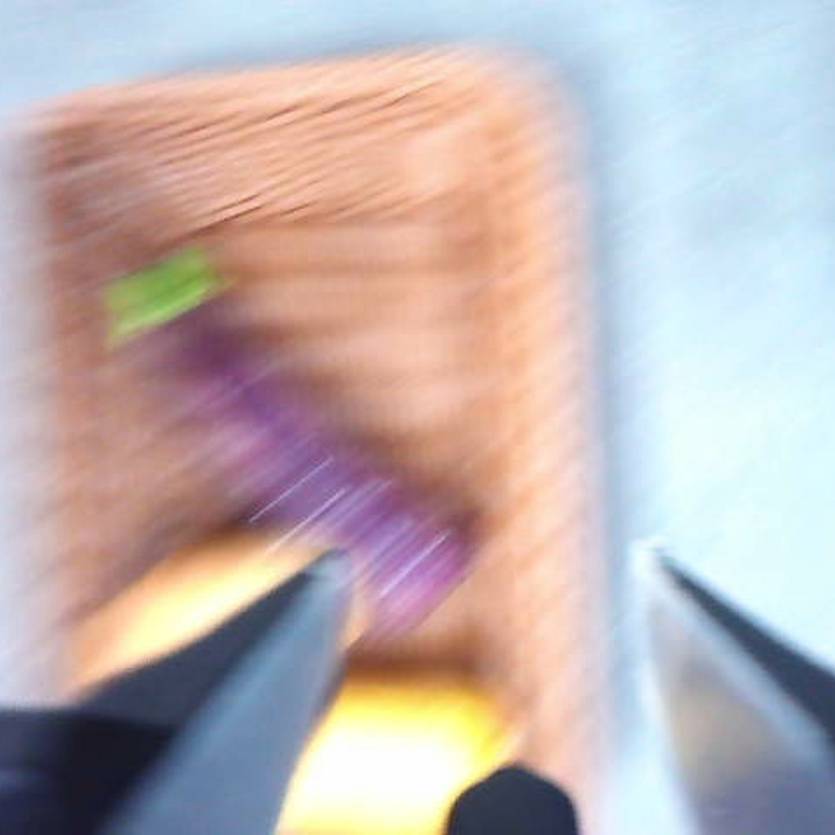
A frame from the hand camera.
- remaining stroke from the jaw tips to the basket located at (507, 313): 0.190 metres.
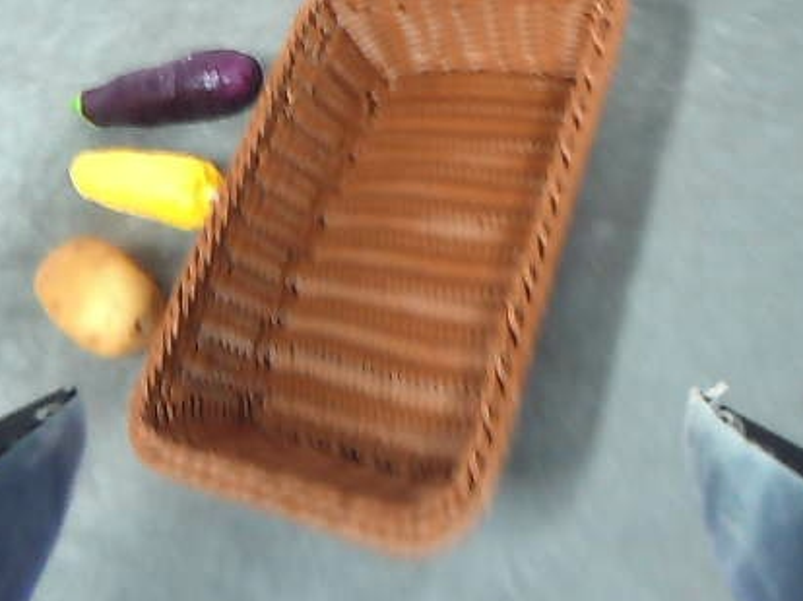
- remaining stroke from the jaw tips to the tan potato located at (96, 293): 0.341 metres.
